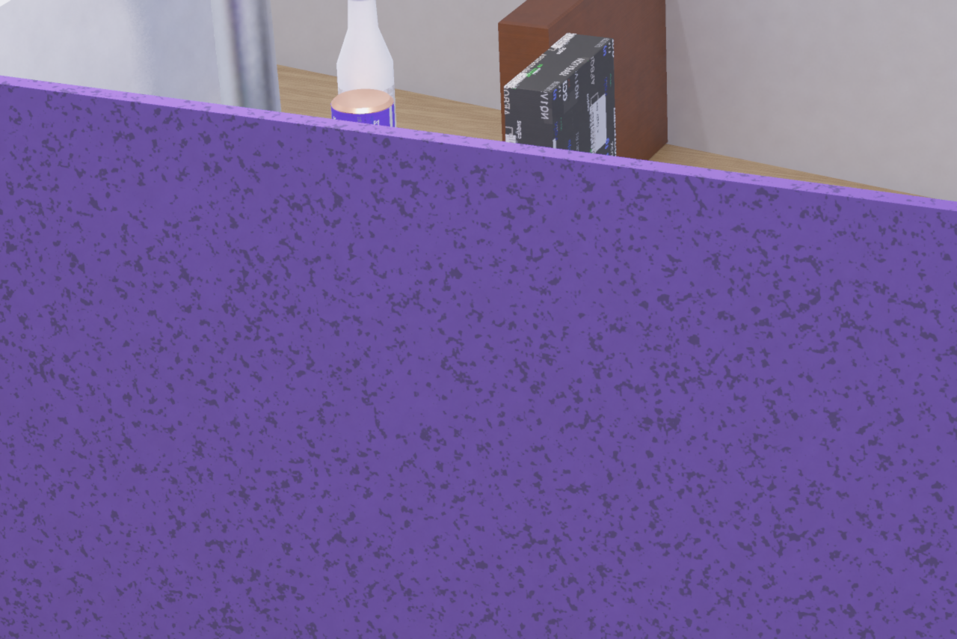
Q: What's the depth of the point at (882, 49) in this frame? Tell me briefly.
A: Maybe 6.36 metres.
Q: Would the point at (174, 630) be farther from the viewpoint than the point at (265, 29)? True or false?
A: false
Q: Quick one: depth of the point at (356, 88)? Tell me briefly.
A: Maybe 3.89 metres.
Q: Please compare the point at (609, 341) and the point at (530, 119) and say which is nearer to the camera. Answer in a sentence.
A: The point at (609, 341) is nearer the lens.
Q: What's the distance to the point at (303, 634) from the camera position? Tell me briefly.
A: 3.52 metres from the camera.
